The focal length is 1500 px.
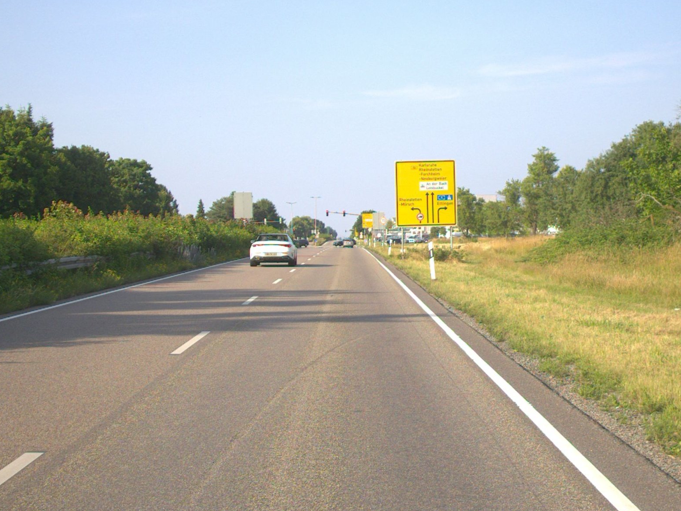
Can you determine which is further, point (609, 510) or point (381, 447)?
point (381, 447)

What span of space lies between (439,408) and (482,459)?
2758mm

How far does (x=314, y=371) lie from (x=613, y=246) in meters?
39.0

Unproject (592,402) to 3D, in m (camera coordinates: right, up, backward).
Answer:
(2.29, -1.33, -13.56)

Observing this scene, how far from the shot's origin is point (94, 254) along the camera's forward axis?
39.1 meters

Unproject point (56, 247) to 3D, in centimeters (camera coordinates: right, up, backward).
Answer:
(-628, 17, -3319)

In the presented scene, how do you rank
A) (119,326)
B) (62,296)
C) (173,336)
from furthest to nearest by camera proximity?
1. (62,296)
2. (119,326)
3. (173,336)

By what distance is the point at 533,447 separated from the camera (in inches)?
414

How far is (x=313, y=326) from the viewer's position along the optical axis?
23.4m

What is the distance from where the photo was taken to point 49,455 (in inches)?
392

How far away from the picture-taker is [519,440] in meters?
10.8

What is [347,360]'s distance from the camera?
56.8ft

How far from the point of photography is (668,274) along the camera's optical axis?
128 feet

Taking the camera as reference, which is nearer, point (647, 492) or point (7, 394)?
point (647, 492)

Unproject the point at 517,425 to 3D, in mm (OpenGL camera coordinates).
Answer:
(1378, -1315, -11672)

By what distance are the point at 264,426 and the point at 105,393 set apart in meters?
2.81

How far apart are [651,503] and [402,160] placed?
6563cm

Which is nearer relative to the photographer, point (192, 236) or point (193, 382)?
point (193, 382)

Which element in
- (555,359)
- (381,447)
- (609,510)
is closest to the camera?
(609,510)

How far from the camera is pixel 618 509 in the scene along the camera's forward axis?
8143mm

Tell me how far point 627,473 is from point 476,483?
3.37ft

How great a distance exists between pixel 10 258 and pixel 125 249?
14178 millimetres

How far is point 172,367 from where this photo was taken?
1627cm
